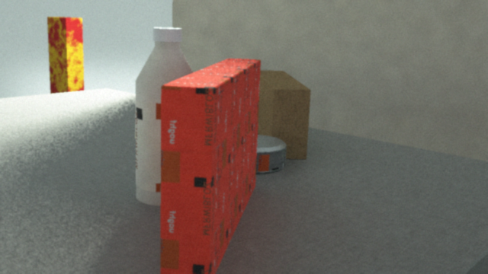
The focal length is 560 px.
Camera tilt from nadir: 77°
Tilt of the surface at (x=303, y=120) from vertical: 0°
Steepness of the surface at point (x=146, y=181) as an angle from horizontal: 90°
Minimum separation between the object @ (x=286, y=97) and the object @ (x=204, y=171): 13.1 centimeters
